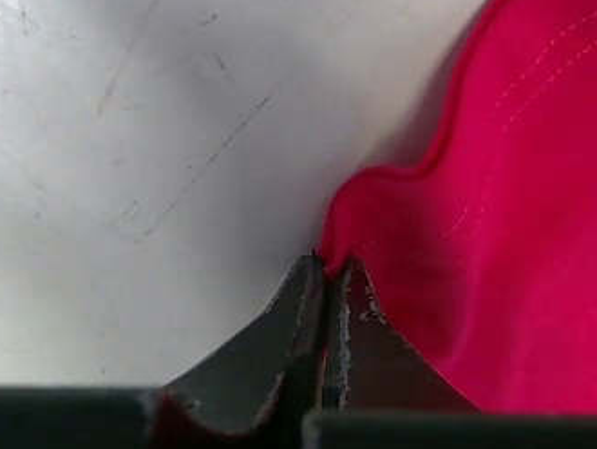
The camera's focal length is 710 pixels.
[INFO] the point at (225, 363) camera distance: 9 centimeters
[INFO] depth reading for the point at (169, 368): 16 centimeters
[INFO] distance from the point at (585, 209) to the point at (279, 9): 9 centimeters
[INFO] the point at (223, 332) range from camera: 16 centimeters
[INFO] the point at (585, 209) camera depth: 16 centimeters
